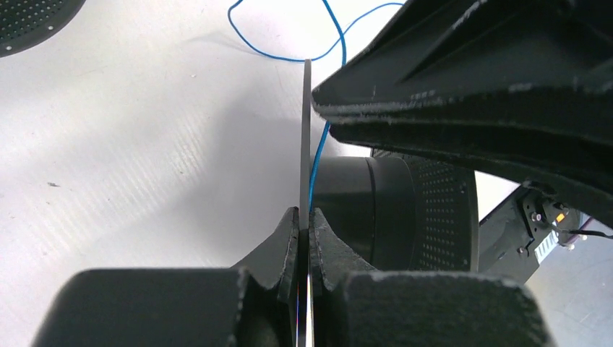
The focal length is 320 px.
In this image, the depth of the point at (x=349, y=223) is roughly 175 millimeters.
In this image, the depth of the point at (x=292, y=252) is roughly 89 millimeters.
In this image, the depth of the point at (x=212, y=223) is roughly 277 millimeters.
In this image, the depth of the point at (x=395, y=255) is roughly 171 millimeters.
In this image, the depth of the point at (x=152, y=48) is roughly 255 millimeters.
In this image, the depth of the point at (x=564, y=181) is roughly 93 millimeters.
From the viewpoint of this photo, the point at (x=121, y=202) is 247 millimeters away.
